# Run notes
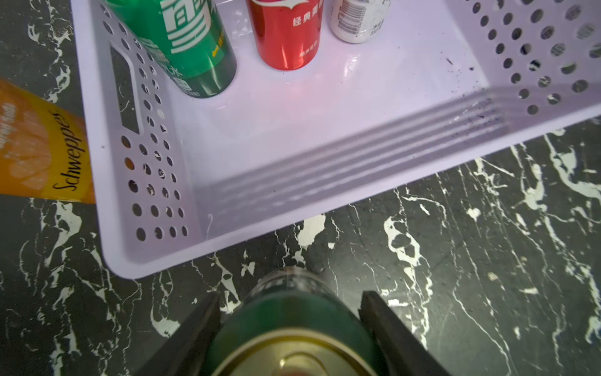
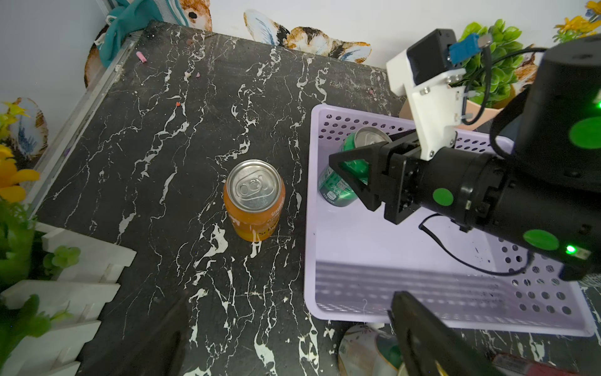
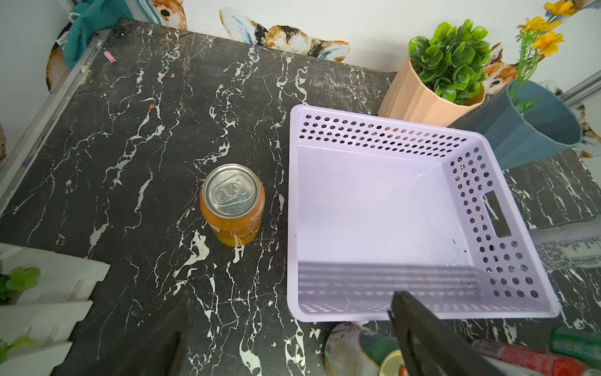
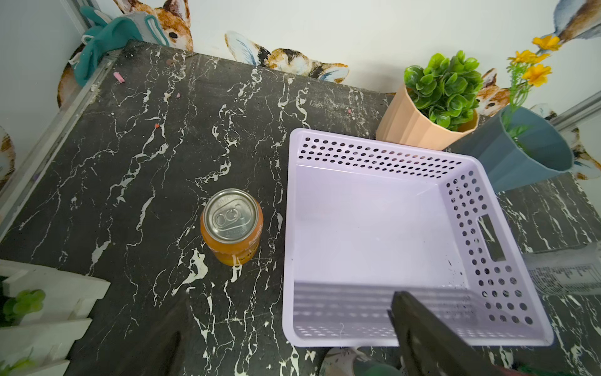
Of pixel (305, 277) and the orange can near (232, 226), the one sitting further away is pixel (305, 277).
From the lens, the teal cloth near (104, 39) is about 397 mm away.
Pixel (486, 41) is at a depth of 446 mm.
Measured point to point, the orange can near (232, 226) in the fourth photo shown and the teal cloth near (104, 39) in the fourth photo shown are 459 mm apart.
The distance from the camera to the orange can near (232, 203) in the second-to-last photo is 198 mm.
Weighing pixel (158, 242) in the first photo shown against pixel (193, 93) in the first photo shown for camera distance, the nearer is pixel (158, 242) in the first photo shown.
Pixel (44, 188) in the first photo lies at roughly 144 mm from the camera.
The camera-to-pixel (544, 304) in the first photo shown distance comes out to 175 mm.
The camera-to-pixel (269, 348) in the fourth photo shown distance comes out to 263 mm.
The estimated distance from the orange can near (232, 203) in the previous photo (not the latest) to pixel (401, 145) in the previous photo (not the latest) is 315 mm.
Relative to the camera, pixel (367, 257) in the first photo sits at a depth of 186 mm.
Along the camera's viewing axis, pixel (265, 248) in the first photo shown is 191 mm out.
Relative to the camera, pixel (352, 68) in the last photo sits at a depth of 511 mm.
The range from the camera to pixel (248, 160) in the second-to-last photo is 347 mm.
